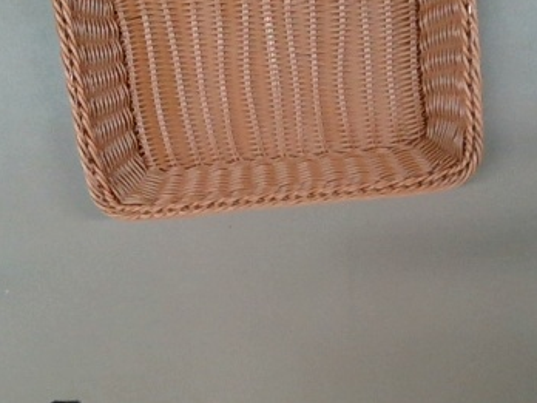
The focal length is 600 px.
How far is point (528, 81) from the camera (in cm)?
56.3
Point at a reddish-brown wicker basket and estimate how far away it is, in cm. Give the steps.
Position in the image: (278, 53)
Endpoints: (67, 75), (477, 33)
Size in pixels = sqrt((477 - 67)^2 + (75 - 33)^2) = 412 px
Actual size: about 34.2 cm
Distance = focal length * actual size / size in pixels = 600 * 34.2 / 412 = 49.8 cm
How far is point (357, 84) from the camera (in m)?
0.556
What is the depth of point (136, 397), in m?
0.631
